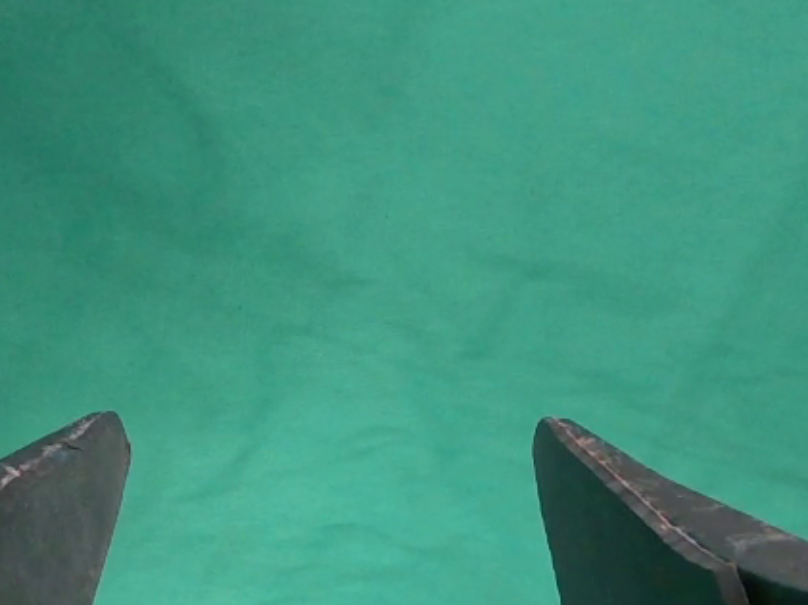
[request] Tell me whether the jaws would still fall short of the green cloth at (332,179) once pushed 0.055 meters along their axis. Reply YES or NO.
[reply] YES.
